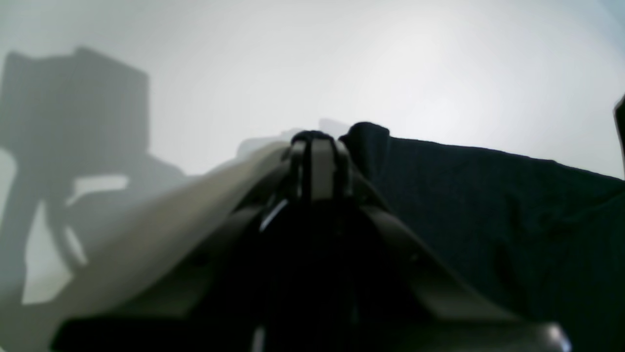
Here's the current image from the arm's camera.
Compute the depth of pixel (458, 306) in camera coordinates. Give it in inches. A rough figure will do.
2 inches

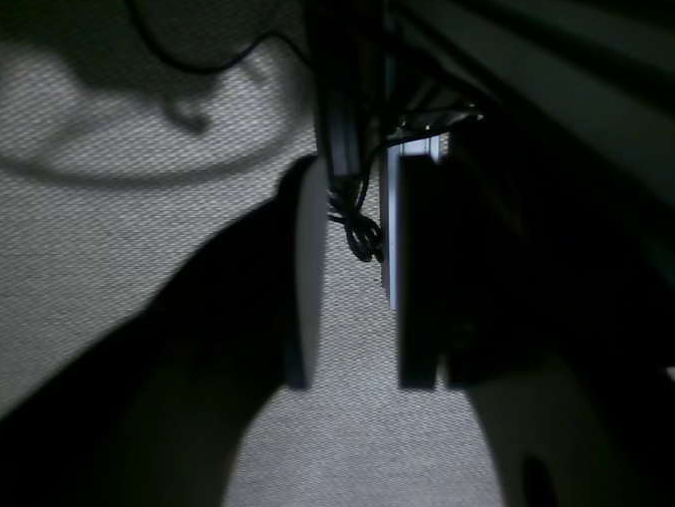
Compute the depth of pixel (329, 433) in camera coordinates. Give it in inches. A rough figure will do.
36 inches

